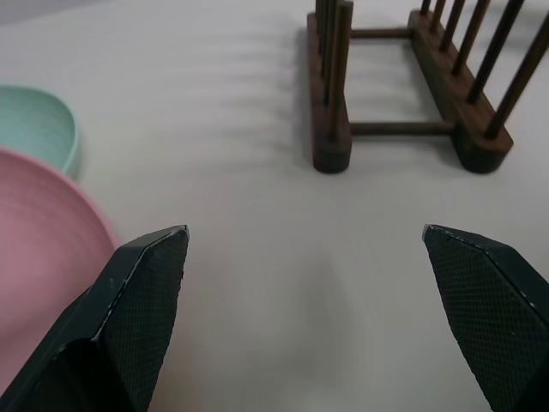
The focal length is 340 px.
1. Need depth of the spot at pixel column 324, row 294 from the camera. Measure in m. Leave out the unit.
0.157
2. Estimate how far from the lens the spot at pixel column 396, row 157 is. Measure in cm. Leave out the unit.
21.9
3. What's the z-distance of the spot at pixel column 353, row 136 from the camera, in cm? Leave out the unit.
23.3
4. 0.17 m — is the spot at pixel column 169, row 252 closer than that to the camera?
yes
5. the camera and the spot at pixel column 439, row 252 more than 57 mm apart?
yes
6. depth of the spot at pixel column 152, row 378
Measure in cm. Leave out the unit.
7.2
